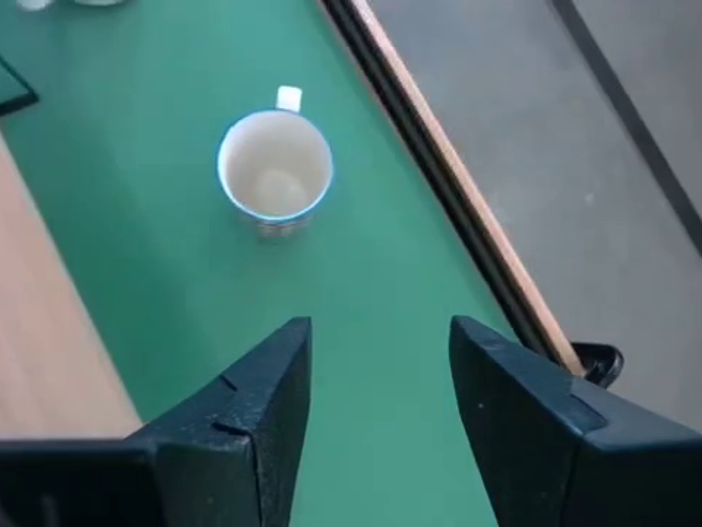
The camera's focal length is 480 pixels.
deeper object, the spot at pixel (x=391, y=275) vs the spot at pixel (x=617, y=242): the spot at pixel (x=617, y=242)
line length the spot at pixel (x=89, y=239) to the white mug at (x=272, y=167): 6.8in
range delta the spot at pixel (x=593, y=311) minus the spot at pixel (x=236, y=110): 36.3in
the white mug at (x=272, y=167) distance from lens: 17.0in
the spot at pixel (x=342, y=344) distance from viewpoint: 17.1in
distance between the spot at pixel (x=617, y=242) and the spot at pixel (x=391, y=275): 49.1in
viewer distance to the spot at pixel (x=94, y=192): 16.5in
